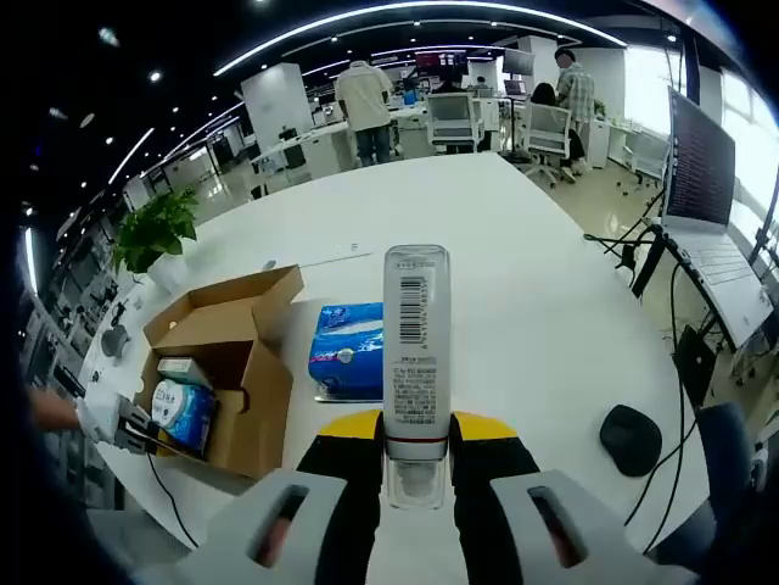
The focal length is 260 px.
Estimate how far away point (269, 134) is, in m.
4.014
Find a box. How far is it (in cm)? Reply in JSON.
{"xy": [237, 354], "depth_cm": 26.5}
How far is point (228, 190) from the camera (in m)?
3.957
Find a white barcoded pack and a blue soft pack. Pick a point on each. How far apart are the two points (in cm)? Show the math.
White barcoded pack: pixel (415, 341), depth ≈ 10.0 cm
Blue soft pack: pixel (349, 347), depth ≈ 25.9 cm
Gap across the image ≈ 7.3 cm
Depth gap = 25.9 - 10.0 = 15.9 cm
Total distance = √(gap across the image² + depth gap²) = √(7.3² + 15.9²) = 17.5 cm
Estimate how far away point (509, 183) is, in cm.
63.6
